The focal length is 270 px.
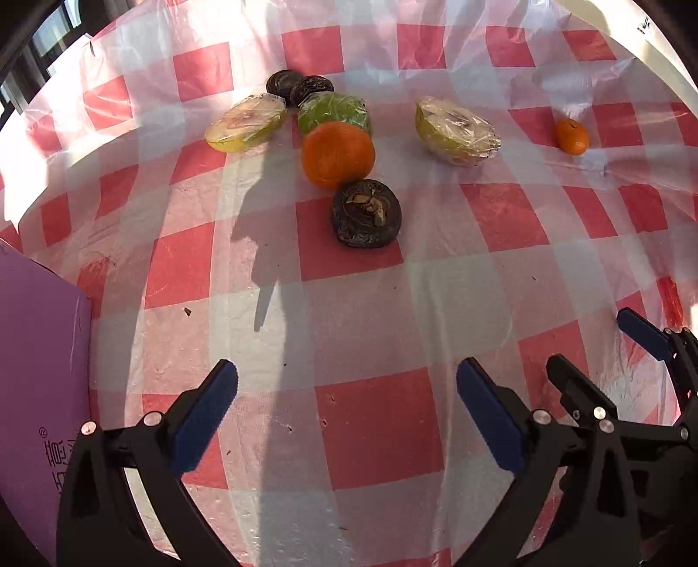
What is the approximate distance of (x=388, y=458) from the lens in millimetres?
111

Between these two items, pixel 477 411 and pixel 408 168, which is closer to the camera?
pixel 477 411

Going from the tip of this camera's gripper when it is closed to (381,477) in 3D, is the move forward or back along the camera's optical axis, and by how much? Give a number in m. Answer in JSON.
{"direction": "back", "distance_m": 0.024}

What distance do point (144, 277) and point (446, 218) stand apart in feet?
0.690

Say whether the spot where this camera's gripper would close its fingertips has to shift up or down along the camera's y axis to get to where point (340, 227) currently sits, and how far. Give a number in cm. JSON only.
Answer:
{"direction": "up", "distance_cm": 6.6}

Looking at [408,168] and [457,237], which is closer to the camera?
[457,237]

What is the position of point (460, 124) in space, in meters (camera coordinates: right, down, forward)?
(0.078, -0.113, 0.149)

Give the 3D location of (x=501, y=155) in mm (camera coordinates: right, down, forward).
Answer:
(131, -112, 181)

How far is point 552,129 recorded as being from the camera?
19.0cm

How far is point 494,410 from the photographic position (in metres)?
0.075

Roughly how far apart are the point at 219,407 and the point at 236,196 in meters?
0.141

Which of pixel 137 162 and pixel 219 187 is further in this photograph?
pixel 137 162

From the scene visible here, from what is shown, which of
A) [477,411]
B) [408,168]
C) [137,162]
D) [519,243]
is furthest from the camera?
[137,162]

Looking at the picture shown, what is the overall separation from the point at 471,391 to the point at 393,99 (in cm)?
25.0

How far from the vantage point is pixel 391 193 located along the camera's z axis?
0.145 metres

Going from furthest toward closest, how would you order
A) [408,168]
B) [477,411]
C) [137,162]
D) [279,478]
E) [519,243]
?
[137,162] → [408,168] → [519,243] → [279,478] → [477,411]

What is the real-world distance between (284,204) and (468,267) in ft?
0.396

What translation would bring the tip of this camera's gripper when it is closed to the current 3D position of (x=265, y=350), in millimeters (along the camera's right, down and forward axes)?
(-43, -2, 2)

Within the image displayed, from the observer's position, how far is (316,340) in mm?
134

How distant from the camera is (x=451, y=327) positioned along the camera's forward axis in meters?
0.133

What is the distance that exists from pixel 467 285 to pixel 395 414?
79 millimetres

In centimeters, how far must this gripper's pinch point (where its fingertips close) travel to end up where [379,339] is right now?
1.9

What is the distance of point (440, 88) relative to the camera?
0.212 m

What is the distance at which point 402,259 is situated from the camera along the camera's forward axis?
14.8cm

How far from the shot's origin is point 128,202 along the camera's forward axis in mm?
183

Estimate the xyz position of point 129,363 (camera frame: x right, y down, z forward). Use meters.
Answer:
(-0.145, 0.051, 0.130)

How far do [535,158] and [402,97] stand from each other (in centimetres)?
13.9
